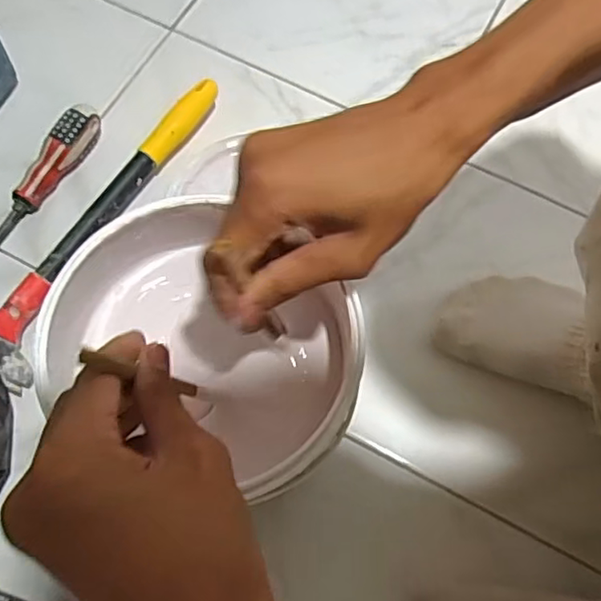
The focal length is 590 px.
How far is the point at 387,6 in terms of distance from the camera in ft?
2.276

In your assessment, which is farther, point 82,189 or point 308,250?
point 82,189

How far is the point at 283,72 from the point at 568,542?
1.728 ft

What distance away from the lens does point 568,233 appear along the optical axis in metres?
0.586

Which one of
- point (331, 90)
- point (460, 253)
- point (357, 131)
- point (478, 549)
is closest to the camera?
point (357, 131)

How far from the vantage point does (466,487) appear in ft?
1.600

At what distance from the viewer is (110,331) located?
389 mm

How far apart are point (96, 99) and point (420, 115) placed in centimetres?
53.6

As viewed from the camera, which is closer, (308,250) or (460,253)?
(308,250)

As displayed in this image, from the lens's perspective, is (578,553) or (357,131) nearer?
(357,131)

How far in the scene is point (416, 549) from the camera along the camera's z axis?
463 mm

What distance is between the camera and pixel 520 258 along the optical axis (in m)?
0.579

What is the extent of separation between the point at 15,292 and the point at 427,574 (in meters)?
0.411

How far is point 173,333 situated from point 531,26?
26.5 cm

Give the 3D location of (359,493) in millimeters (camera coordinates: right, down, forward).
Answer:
(48, 158, 479)

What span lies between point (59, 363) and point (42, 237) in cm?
22.4

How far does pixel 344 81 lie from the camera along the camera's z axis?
0.647 meters

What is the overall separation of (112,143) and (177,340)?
0.304 meters

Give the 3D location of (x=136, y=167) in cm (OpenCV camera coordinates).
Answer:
(-15.2, -12.3, 54.6)

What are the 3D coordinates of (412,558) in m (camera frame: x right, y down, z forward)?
(0.088, 0.203, 0.460)

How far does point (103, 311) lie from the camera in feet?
1.284

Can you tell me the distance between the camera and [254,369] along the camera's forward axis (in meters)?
0.370

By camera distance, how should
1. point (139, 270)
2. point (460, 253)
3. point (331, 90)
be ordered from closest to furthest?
point (139, 270) → point (460, 253) → point (331, 90)
